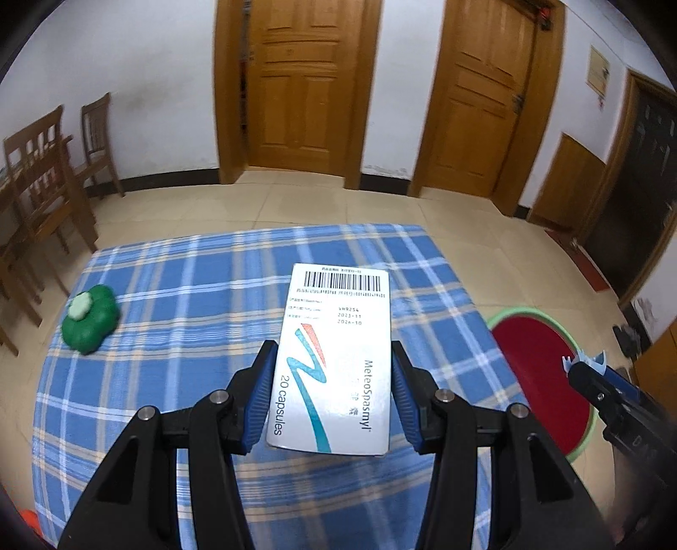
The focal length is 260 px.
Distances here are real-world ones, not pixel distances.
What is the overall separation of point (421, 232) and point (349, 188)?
142.1 centimetres

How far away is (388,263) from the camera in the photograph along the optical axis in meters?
0.329

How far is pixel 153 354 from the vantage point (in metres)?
0.206

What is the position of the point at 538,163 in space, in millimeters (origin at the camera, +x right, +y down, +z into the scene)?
(1571, -901, 1400)

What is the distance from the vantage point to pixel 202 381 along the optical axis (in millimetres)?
197

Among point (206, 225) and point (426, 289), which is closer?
point (426, 289)

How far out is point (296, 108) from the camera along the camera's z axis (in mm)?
1523

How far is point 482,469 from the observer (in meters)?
0.151

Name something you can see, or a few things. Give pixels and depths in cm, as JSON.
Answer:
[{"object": "table", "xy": [169, 381], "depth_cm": 19.0}, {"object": "medicine carton", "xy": [334, 360], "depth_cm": 10.4}]

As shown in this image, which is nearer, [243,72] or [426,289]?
[426,289]

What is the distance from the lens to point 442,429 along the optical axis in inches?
2.54

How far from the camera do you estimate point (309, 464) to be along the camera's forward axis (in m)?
0.160

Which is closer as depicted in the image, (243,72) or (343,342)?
(343,342)

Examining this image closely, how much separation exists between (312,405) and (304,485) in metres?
0.116

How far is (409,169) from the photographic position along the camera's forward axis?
1588mm

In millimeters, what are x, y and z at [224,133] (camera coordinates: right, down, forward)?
(-726, -963, 1396)

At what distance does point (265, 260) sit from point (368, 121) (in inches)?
56.47

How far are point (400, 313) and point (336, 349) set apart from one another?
0.587 feet
